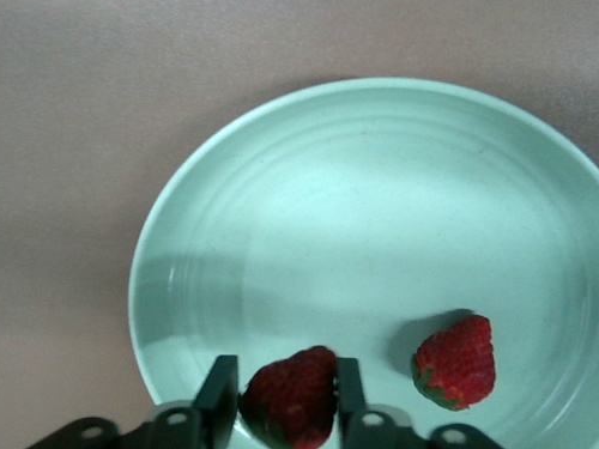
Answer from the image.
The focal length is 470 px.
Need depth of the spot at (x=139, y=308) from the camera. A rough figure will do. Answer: I'd say 19 centimeters.
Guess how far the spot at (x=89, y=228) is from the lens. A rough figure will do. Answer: 21 centimeters, roughly.
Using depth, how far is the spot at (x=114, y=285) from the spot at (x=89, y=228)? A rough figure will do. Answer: Straight line: 3 centimeters.
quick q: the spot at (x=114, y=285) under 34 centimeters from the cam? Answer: yes
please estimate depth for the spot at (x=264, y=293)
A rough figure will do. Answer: 20 centimeters.
